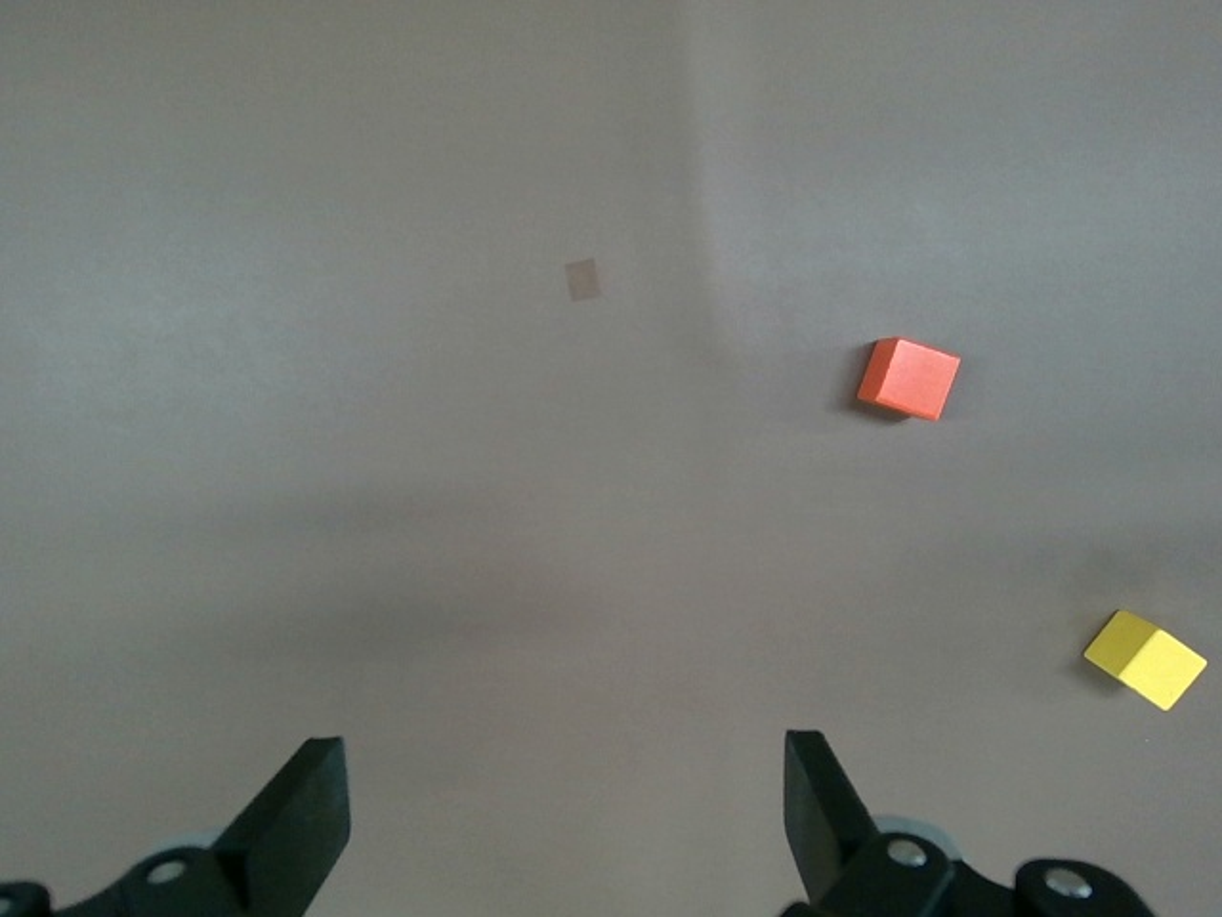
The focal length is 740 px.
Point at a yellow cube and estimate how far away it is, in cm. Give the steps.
Pixel: (1138, 654)
Edges: (1127, 685), (1163, 631)
Span in pixels = sqrt((1163 - 1127)**2 + (685 - 631)**2) = 65 px
Physical span ~ 5.0 cm
Depth = focal length * physical span / span in pixels = 740 * 5.0 / 65 = 56.9 cm
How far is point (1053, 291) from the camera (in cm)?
57.3
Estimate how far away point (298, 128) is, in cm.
56.0
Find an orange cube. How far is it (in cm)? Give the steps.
Pixel: (909, 373)
Edges: (869, 364), (949, 391)
Span in pixels = sqrt((949 - 869)**2 + (391 - 364)**2) = 84 px
Physical span ~ 6.0 cm
Depth = focal length * physical span / span in pixels = 740 * 6.0 / 84 = 52.9 cm
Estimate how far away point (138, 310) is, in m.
0.580
